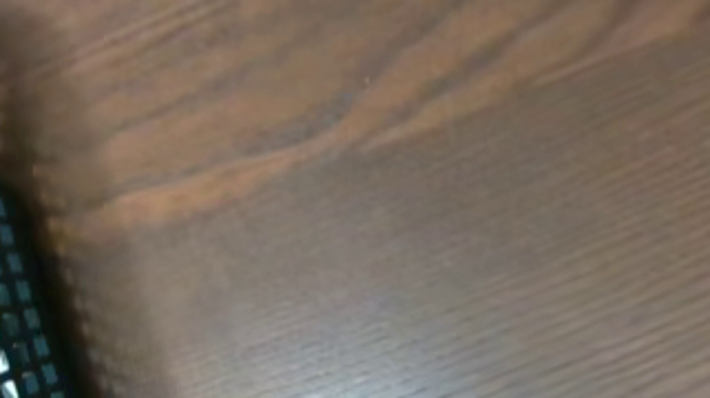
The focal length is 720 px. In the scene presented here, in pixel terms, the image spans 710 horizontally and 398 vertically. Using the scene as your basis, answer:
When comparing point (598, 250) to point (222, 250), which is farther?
point (222, 250)

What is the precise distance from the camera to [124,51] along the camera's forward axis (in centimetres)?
32.0

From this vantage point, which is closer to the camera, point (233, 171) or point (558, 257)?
point (558, 257)

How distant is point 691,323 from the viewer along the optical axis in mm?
282

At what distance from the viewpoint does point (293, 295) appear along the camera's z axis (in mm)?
309

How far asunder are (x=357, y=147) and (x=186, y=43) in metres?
0.087

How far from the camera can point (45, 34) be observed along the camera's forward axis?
326 mm

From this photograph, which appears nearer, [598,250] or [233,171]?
[598,250]

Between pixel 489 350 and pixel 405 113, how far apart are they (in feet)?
0.343

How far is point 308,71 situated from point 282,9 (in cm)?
2.9

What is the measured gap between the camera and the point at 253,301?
1.022ft

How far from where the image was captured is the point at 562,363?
29.0cm

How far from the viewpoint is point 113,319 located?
322 millimetres

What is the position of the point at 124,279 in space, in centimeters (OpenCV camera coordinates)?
(-10.2, 3.6, 32.1)

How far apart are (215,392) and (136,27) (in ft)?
0.535

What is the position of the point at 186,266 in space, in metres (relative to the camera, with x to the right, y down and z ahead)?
(-0.073, 0.030, 0.316)

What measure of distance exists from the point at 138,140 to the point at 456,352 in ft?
0.544

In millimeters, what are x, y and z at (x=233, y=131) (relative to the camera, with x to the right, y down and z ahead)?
(-52, -29, 313)

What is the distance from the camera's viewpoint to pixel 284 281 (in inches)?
12.18

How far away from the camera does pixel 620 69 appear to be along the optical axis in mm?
286

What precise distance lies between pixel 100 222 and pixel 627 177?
226 mm
